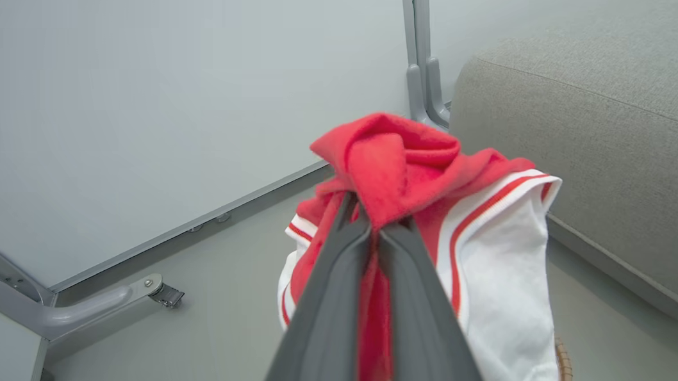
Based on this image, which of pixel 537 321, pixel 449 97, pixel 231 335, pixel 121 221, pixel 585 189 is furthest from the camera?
pixel 449 97

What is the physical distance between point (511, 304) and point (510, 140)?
437mm

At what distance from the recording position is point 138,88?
0.564 metres

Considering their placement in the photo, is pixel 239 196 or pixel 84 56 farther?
pixel 239 196

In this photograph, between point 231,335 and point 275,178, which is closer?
point 231,335

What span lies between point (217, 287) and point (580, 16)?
2.892ft

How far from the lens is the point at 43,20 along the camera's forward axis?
460 mm

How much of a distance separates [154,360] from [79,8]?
0.607 m

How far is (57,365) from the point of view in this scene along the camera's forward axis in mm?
634

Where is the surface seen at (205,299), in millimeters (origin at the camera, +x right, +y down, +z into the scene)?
(-272, 224, 677)

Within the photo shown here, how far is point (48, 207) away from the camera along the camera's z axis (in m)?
0.600

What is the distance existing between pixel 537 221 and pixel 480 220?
44 mm

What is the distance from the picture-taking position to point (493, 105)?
507 mm

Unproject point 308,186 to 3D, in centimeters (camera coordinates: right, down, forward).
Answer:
(-8.1, -1.1, 86.7)

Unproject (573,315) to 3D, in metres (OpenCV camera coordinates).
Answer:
(0.378, 0.204, 0.483)

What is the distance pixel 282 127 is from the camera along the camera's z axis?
2.389 ft

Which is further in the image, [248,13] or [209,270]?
[209,270]

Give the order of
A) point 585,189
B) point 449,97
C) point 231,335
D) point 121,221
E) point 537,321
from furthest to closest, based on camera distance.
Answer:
point 449,97, point 121,221, point 231,335, point 585,189, point 537,321

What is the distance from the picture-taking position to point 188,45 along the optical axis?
561 mm

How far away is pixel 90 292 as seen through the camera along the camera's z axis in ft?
2.471

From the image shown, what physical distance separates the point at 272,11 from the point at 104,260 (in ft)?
2.056

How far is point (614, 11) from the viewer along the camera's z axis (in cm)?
48.4

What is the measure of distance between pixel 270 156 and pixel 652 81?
68.9 centimetres
